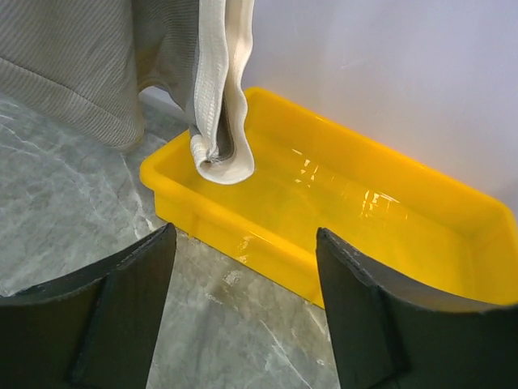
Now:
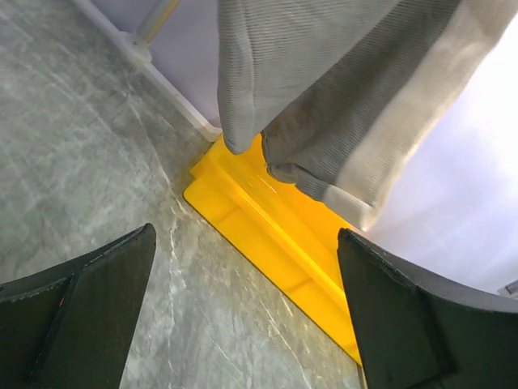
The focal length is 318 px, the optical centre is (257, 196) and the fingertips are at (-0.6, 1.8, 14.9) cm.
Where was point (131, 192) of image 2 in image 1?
[81, 229]
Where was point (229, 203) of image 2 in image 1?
[186, 209]
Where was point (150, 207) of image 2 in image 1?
[102, 238]
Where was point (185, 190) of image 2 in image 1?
[155, 207]
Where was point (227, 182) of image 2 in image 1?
[173, 190]
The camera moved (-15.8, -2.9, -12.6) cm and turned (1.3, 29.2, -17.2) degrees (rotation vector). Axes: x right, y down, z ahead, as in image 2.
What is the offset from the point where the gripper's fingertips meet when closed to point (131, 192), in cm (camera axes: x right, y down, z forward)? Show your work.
Match in image 1: (81, 229)
Lens distortion: small
Corrected for the turn = (81, 229) rotated by (-1.3, -29.2, 17.2) degrees = (-258, 136)
Disparity in x = -258 - 131 = -389 px
Pixels from centre = -258 - 257 = -515 px
Depth = (focal length * move right - pixels from centre * move ahead) / disparity = (318 * (-15.8) - (-515) * (-12.6)) / (-389) = (-5024.4 - 6489) / (-389) = -11513.4 / (-389) = 29.6 cm
Right of the camera = (x - centre x) * depth / focal length = (131 - 257) * 29.6 / 318 = -11.7 cm
Down from the camera = (y - centre y) * depth / focal length = (192 - 196) * 29.6 / 318 = -0.4 cm
Offset = (right, down, depth) - fingertips = (-11.7, -0.4, 29.6) - (-0.6, 1.8, 14.9) = (-11.1, -2.2, 14.7) cm
Is that point where the fingertips would close? no
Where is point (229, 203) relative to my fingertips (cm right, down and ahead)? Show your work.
Match in image 1: (186, 209)
Lens distortion: small
Corrected for the turn = (186, 209) rotated by (-1.3, -29.2, 17.2) degrees = (-26, 163)
Disparity in x = -26 - 229 = -255 px
Pixels from centre = -26 - 257 = -283 px
Depth = (focal length * move right - pixels from centre * move ahead) / disparity = (318 * (-15.8) - (-283) * (-12.6)) / (-255) = (-5024.4 - 3565.8) / (-255) = -8590.2 / (-255) = 33.7 cm
Right of the camera = (x - centre x) * depth / focal length = (229 - 257) * 33.7 / 318 = -3.0 cm
Down from the camera = (y - centre y) * depth / focal length = (203 - 196) * 33.7 / 318 = 0.7 cm
Offset = (right, down, depth) - fingertips = (-3.0, 0.7, 33.7) - (-0.6, 1.8, 14.9) = (-2.4, -1.1, 18.8) cm
Is that point where the fingertips would close? no
